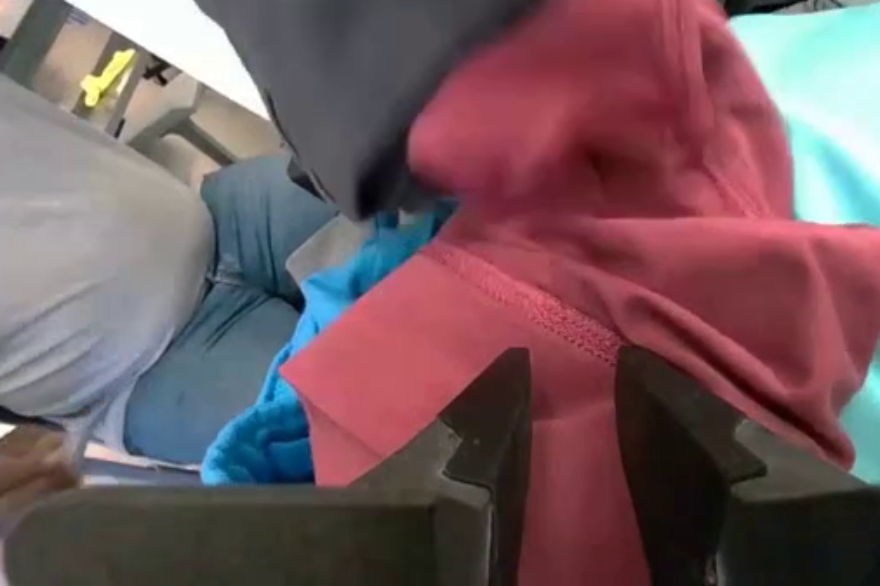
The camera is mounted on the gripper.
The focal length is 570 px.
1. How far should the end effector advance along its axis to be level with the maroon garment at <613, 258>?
Around 1.5 cm
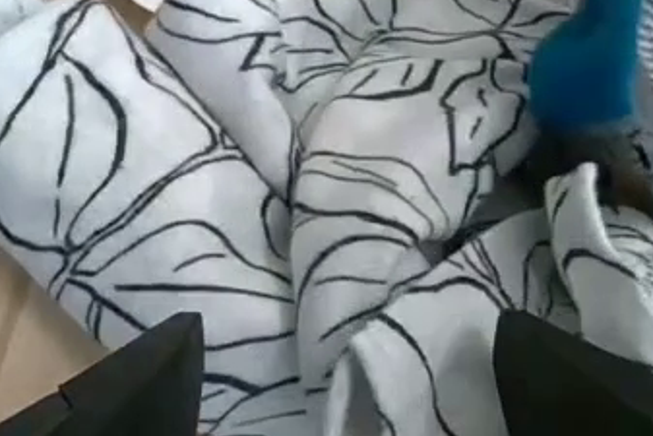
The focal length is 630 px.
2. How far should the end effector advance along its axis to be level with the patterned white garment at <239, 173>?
Around 4.0 cm
